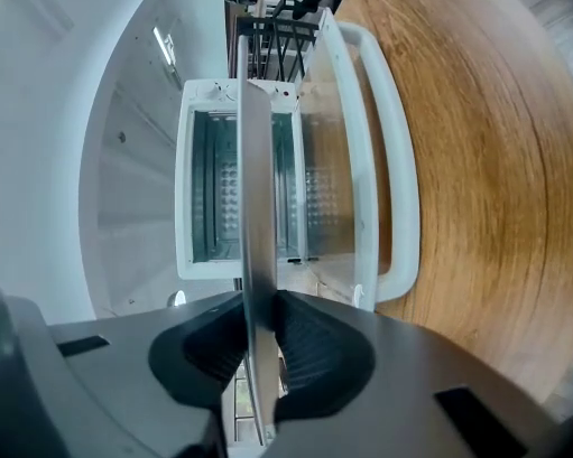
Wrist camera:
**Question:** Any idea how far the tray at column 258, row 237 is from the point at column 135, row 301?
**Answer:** The distance of the tray at column 258, row 237 from the point at column 135, row 301 is about 4214 mm.

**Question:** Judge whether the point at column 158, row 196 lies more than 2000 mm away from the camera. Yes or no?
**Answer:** yes

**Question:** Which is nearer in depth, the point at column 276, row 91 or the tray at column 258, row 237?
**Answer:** Between the point at column 276, row 91 and the tray at column 258, row 237, the one that comes first in depth is the tray at column 258, row 237.

